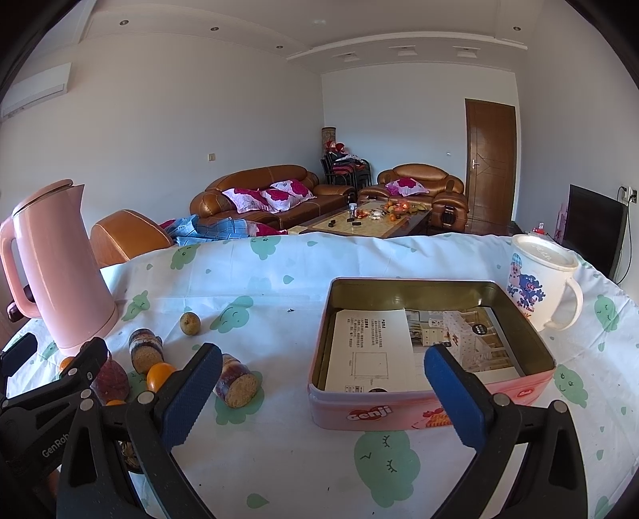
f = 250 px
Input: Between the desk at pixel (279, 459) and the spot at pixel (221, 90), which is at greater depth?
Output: the spot at pixel (221, 90)
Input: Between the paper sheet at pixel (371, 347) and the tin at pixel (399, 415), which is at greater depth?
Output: the paper sheet
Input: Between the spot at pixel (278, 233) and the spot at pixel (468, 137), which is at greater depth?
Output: the spot at pixel (468, 137)
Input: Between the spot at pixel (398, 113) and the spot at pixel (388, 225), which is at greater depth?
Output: the spot at pixel (398, 113)
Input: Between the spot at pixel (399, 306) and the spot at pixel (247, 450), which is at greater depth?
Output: the spot at pixel (399, 306)
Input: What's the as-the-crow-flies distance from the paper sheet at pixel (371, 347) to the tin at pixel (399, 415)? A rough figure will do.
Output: about 4 inches
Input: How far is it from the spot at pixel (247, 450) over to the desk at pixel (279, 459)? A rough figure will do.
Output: about 1 inch
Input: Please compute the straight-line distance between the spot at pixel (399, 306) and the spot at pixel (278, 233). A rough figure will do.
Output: about 57 inches
